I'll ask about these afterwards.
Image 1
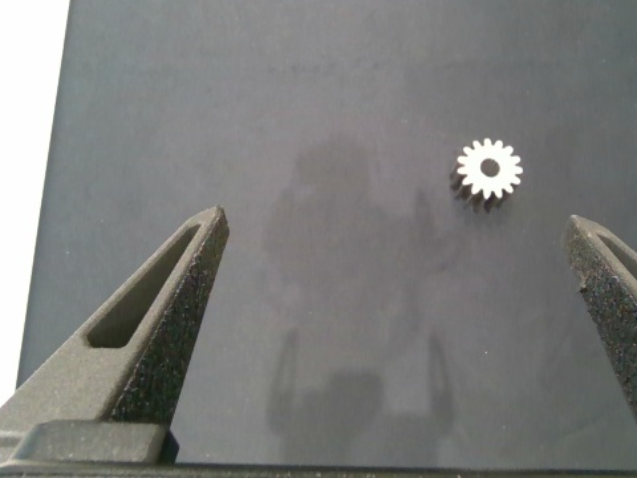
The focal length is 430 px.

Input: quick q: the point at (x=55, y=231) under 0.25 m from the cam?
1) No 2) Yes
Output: 1
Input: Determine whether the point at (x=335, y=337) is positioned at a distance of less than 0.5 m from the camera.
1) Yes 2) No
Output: 1
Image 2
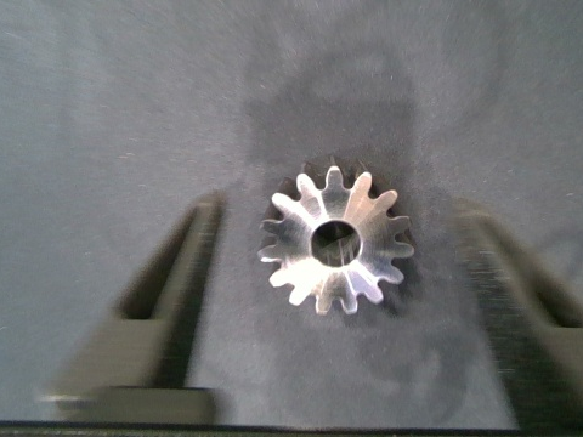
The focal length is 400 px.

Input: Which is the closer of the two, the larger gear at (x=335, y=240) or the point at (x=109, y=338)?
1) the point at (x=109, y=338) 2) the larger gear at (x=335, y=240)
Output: 1
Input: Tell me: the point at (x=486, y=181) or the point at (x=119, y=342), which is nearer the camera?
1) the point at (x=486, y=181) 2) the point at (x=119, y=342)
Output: 2
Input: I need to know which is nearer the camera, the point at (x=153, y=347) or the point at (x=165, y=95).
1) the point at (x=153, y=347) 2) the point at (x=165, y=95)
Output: 1
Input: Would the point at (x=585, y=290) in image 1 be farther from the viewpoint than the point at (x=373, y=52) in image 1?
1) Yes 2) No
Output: 2
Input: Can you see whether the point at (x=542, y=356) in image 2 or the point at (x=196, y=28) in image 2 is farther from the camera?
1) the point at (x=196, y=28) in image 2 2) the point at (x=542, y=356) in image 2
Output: 1
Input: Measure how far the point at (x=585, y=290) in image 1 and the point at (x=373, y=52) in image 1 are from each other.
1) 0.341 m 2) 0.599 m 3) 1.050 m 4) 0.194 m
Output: 1
